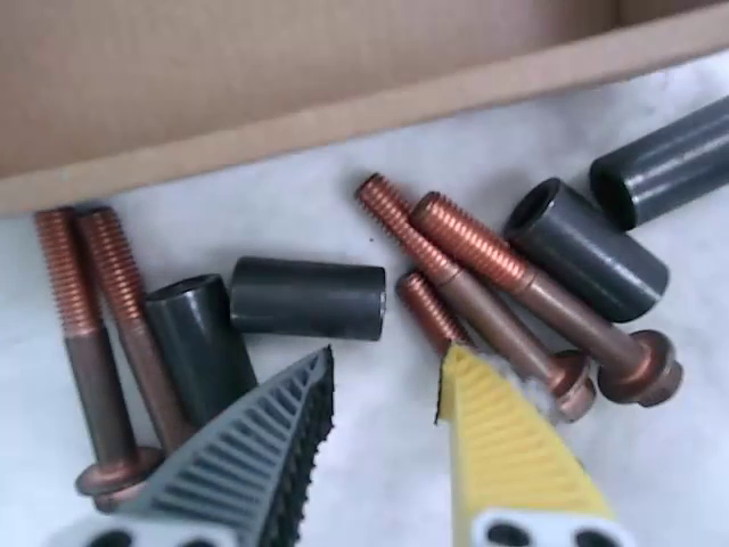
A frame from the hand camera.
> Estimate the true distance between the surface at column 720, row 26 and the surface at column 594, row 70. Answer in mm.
22
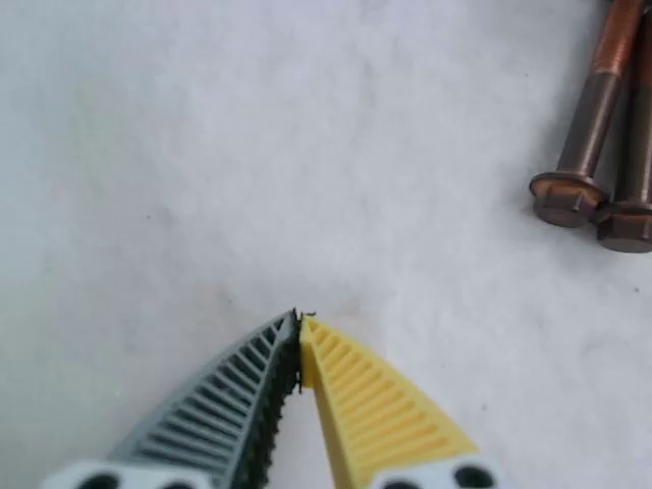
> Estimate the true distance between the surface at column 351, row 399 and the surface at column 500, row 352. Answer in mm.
63
